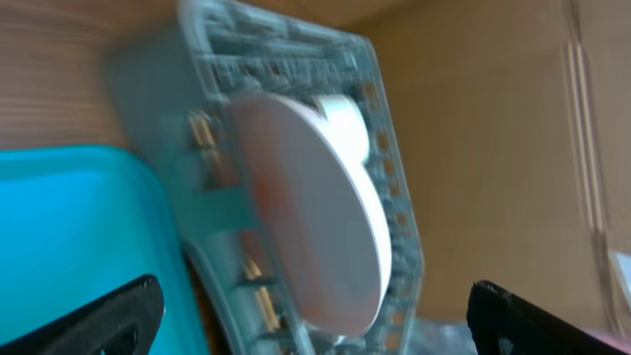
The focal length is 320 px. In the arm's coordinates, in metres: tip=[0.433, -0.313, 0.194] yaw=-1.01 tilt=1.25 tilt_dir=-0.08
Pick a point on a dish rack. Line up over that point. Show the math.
Dish rack: at (238, 48)
Going straight down, the gripper lands at: (11, 300)
Offset right in the picture ~ 0.096 m
Offset up in the picture ~ 0.253 m
Picture right, in the arm's axes = (cos(yaw), sin(yaw)) = (cos(-1.01), sin(-1.01)) = (0.532, -0.847)
Picture up, in the arm's axes = (-sin(yaw), cos(yaw)) = (0.847, 0.532)
Move = offset right * picture right + offset up * picture up = 0.096 * (0.532, -0.847) + 0.253 * (0.847, 0.532) = (0.265, 0.053) m
Goal = tip + move = (0.433, -0.313) + (0.265, 0.053) = (0.698, -0.260) m
Length of the move = sqrt(0.265**2 + 0.053**2) = 0.270 m
Already lined up (within 0.02 m)? 0.270 >= 0.02, so no
